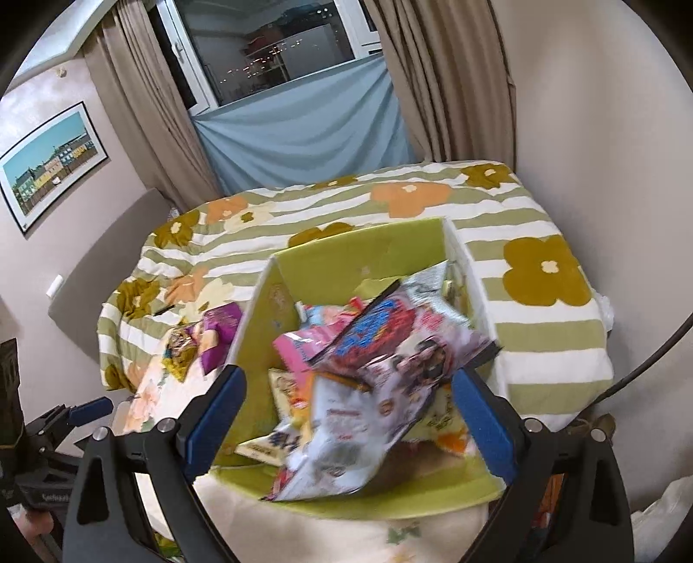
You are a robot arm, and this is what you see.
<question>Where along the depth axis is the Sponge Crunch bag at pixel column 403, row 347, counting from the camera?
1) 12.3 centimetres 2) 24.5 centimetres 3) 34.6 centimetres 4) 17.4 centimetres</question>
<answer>4</answer>
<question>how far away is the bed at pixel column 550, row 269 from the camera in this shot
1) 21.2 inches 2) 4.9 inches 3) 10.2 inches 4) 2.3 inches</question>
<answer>1</answer>
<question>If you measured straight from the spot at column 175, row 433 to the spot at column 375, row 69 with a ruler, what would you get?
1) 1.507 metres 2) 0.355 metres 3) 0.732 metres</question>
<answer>1</answer>
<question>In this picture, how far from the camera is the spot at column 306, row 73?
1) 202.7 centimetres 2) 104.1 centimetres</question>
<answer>2</answer>
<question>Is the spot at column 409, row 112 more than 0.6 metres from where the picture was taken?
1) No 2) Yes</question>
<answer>2</answer>
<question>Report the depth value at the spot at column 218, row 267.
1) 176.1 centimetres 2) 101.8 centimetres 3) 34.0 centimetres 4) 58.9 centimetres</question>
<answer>2</answer>
